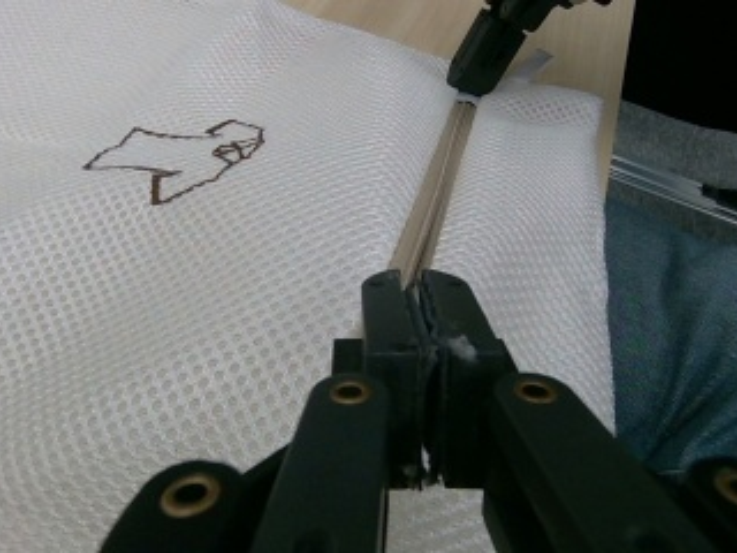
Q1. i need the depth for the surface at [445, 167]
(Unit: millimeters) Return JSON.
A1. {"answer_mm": 243}

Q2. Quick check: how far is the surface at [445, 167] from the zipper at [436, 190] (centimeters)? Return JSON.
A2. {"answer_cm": 1.7}

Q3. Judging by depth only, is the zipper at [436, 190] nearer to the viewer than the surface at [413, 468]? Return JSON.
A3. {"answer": false}

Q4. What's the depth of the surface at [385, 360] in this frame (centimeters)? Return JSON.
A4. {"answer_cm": 8.2}

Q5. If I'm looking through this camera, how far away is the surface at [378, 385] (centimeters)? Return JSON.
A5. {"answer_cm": 7.4}

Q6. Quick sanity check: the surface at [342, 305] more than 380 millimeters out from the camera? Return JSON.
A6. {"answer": false}

